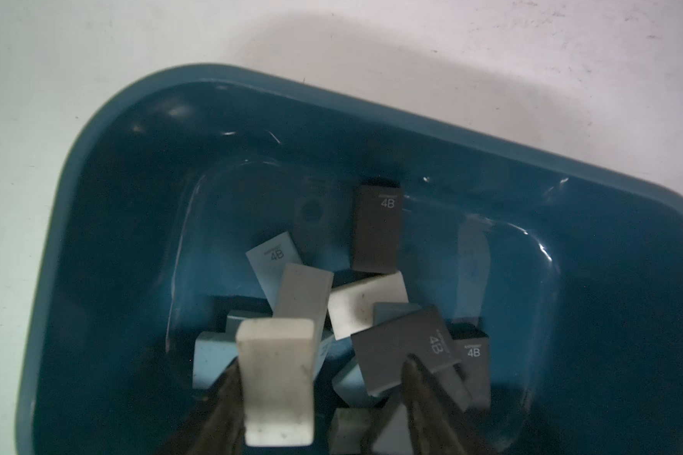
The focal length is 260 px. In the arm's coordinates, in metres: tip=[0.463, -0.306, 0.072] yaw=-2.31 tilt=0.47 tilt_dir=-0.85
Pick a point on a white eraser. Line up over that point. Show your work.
White eraser: at (277, 379)
Spot straight below the gripper: (322, 318)
Offset right in the image ≈ -0.016 m
Offset up in the image ≈ 0.007 m (measured in the arm's xy plane; from this camera angle, the point appears below the landing spot)
Image right, in the arm's axes = (cos(yaw), sin(yaw)) = (cos(-2.31), sin(-2.31)) = (-0.674, -0.739)
Image up, in the arm's axes = (-sin(yaw), cos(yaw)) = (0.739, -0.674)
Move = offset right × image right + offset up × image up = -0.016 × (-0.674, -0.739) + 0.007 × (0.739, -0.674) = (0.016, 0.007) m
Goal = tip + move = (0.463, -0.306) + (0.016, 0.007) = (0.479, -0.299) m
Length of the move = √(0.016² + 0.007²) = 0.017 m
Lined up before the move (within 0.02 m)? 0.017 < 0.02, so yes
